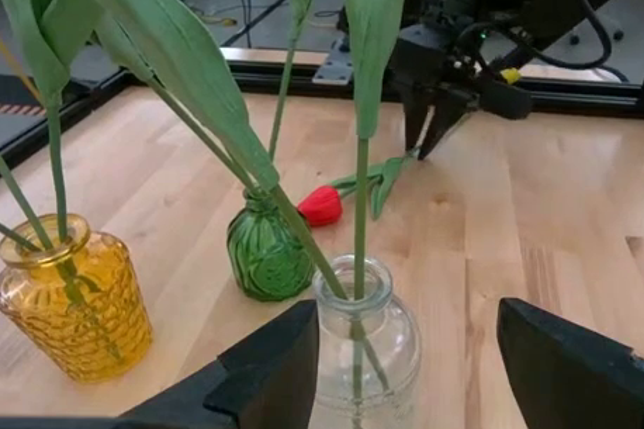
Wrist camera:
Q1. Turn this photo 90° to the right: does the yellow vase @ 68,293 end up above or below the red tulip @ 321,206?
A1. Above.

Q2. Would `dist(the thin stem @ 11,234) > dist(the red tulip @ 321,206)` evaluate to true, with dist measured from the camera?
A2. No.

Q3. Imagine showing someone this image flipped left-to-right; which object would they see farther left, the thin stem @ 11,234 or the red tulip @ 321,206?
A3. The red tulip.

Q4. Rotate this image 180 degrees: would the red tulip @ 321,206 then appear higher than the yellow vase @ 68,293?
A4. No.

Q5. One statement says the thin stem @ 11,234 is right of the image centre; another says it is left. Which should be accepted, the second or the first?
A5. The second.

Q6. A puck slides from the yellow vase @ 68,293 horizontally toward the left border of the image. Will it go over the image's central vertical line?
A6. No.

